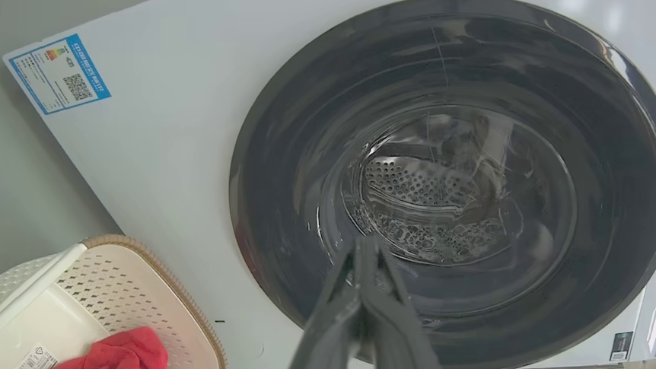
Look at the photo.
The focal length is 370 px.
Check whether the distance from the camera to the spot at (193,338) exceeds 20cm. Yes
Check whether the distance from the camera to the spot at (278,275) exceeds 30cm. Yes
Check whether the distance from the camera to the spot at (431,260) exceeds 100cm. No
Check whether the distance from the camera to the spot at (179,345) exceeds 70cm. No
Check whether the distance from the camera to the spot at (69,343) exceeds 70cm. No
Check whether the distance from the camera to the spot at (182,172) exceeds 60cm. No
